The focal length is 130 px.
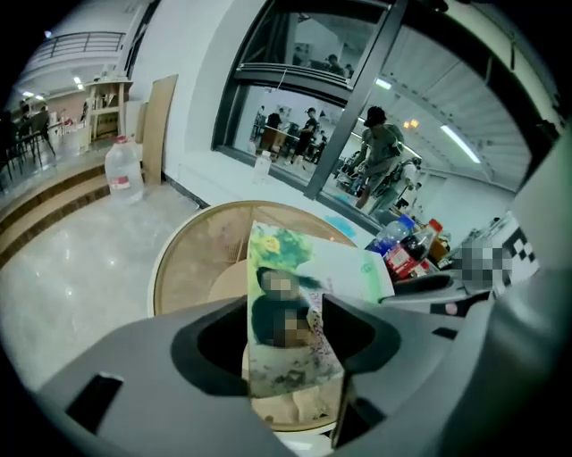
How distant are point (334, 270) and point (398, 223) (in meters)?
0.271

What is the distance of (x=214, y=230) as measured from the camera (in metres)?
0.370

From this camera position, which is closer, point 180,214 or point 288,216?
point 288,216

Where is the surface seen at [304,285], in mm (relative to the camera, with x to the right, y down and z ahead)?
(18, 51, 119)

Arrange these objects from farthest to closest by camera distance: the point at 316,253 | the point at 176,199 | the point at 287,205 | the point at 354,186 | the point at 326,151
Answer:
1. the point at 354,186
2. the point at 176,199
3. the point at 326,151
4. the point at 287,205
5. the point at 316,253

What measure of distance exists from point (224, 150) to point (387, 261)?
4.127 ft

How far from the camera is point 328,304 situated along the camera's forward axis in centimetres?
9.9

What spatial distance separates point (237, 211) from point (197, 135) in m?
0.862

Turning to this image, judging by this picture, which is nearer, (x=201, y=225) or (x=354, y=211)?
(x=201, y=225)

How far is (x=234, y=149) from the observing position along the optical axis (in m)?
1.012

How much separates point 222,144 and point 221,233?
3.317 ft

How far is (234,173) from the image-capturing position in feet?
2.591

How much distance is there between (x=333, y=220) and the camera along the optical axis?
697 millimetres

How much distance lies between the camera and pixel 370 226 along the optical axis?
31.34 inches

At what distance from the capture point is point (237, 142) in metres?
1.097

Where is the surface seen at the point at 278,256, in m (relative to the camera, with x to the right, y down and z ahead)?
(-0.006, 0.024, 0.122)

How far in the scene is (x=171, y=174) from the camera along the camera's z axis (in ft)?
3.079
